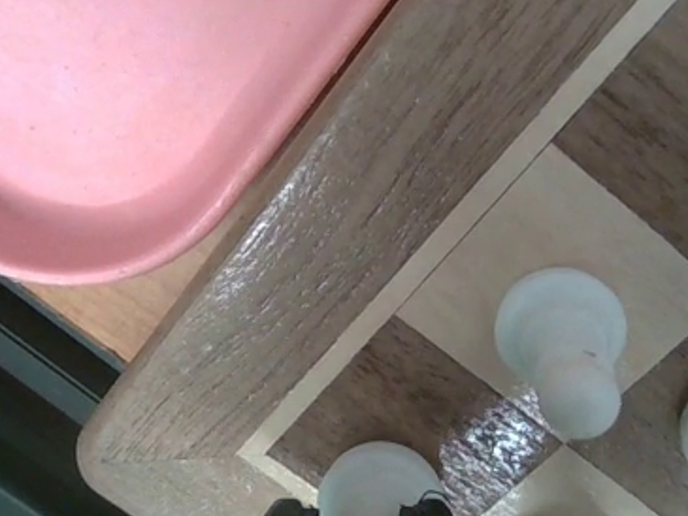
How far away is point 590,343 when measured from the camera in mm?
82

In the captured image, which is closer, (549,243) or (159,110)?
(549,243)

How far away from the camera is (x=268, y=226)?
96mm

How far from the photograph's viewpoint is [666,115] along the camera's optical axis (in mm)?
85

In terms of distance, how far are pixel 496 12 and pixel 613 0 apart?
0.50 inches

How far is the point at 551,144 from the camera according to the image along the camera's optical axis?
3.45 inches

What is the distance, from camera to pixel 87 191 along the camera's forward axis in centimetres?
12.1

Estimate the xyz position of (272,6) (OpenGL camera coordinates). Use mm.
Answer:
(-10, 36, -107)

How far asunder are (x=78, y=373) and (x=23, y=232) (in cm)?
5.4

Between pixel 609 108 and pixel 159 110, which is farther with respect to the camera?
pixel 159 110

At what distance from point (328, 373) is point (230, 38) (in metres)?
0.051

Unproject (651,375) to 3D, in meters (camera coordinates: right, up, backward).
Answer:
(0.041, -0.016, -0.096)

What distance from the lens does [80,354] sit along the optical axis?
0.163m

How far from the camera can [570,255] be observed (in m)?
0.092

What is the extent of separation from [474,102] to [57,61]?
66mm

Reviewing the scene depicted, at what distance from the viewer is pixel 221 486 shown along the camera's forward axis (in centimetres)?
11.2

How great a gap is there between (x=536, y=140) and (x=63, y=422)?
12.6 centimetres

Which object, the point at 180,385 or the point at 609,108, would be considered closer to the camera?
the point at 609,108

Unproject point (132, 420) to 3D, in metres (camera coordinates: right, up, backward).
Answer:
(-0.031, -0.024, -0.109)

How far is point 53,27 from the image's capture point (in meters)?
0.112

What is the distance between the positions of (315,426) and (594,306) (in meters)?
0.043
